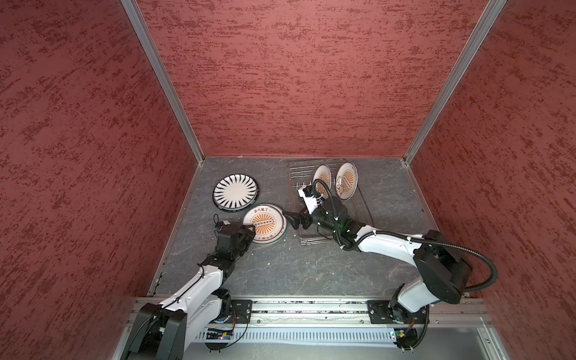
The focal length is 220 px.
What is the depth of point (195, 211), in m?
1.024
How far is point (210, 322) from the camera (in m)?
0.598
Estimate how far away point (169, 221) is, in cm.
98.3
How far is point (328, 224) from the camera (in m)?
0.698
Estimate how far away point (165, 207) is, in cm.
94.2
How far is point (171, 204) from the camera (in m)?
1.007
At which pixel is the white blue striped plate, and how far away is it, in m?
(234, 192), 1.061 m
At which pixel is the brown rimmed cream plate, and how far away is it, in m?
(233, 196), 1.040 m
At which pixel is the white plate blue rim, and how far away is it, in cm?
(346, 177), 103.7 cm
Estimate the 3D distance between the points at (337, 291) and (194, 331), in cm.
48.7
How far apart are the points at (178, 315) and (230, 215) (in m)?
0.593
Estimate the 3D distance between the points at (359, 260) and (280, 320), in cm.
37.3
